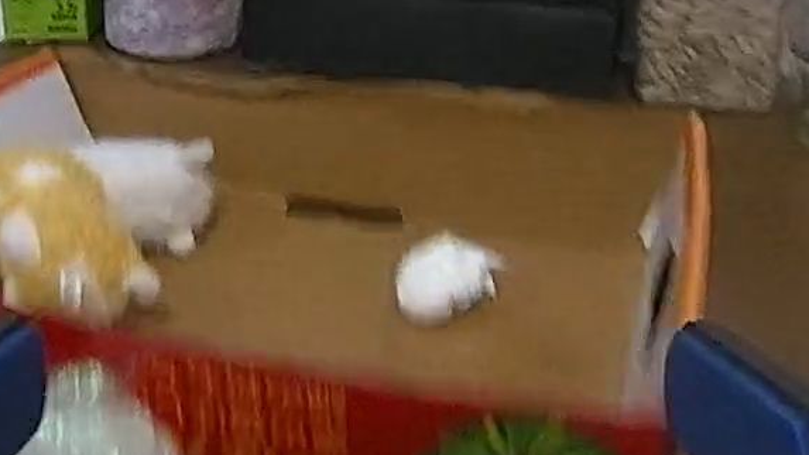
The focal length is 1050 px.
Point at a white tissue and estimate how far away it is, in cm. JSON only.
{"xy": [439, 276], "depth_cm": 43.3}
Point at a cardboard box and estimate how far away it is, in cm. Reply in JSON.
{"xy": [283, 366], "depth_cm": 28.2}
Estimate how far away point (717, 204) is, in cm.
54.0
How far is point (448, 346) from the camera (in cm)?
41.6
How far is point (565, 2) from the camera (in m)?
0.672
